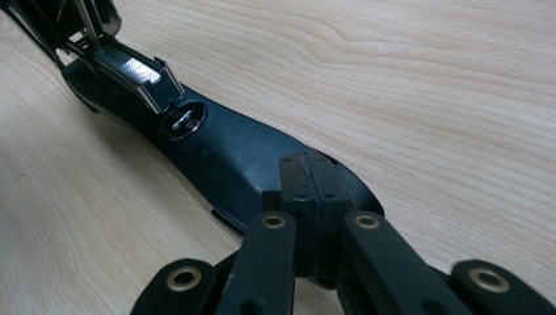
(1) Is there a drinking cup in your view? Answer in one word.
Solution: No
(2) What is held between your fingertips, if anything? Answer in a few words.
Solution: Nothing between the fingertips
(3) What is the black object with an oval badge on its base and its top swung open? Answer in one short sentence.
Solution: It is an open black stapler.
(4) What's the camera's distance to the shiny metal staple channel at x=134, y=72, in mm?
Solution: 140 millimeters
